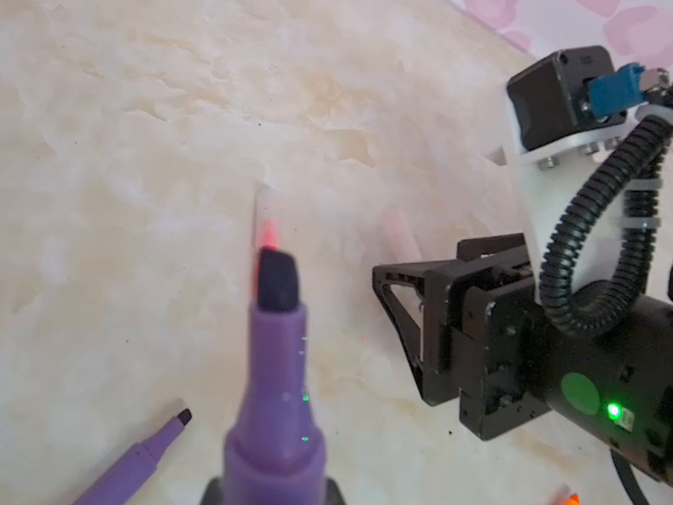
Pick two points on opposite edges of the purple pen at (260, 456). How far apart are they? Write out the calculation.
Actual size ~ 1.4 cm
Edge pixels: (224, 455), (325, 458)
Size in pixels = sqrt((325 - 224)**2 + (458 - 455)**2) = 101 px
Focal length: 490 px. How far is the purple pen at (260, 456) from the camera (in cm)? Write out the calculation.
Distance = focal length * actual size / size in pixels = 490 * 1.4 / 101 = 6.8 cm
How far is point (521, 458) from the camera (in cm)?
29.4
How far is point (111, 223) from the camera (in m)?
0.272
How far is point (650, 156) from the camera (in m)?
0.144
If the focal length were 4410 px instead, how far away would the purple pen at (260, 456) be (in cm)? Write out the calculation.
Distance = focal length * actual size / size in pixels = 4410 * 1.4 / 101 = 61.1 cm
